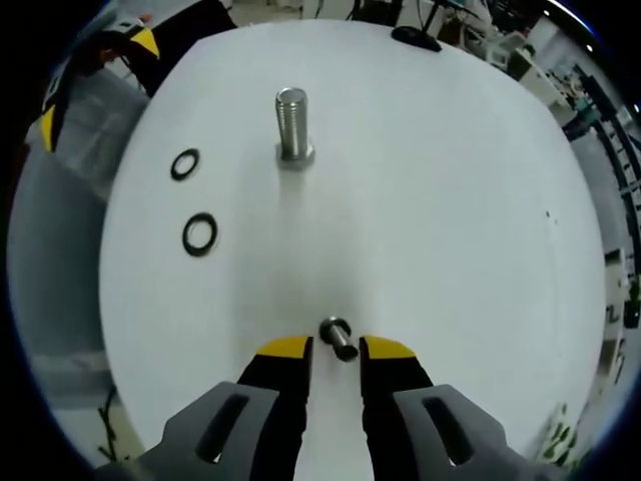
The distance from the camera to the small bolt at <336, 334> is 5 in.
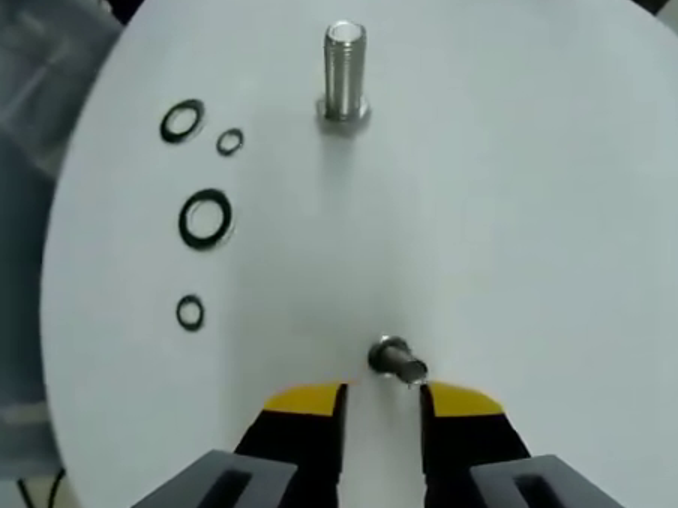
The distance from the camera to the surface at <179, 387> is 6 in.
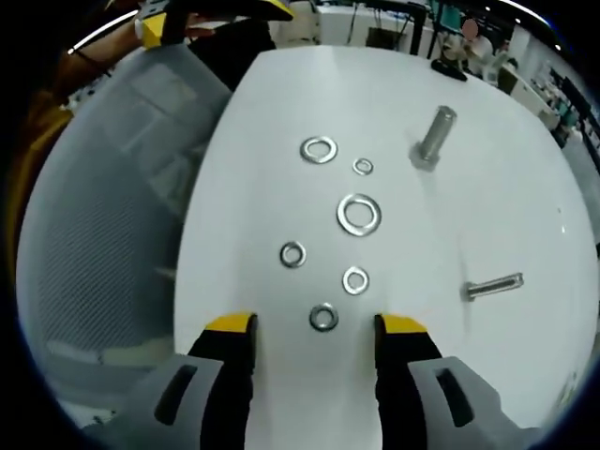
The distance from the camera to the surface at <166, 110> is 6 in.
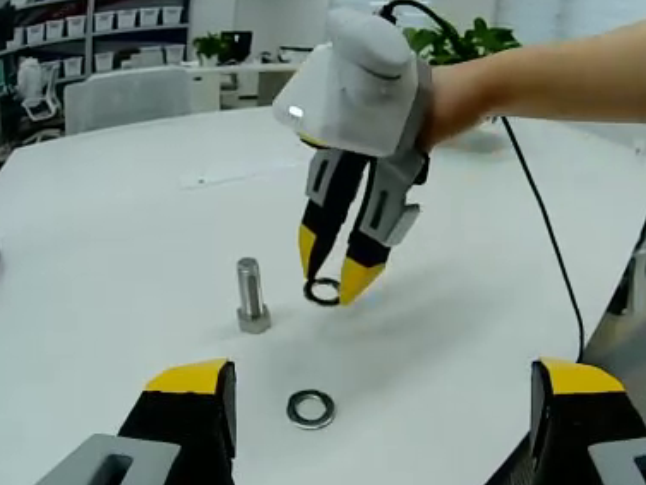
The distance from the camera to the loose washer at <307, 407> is 10 in.
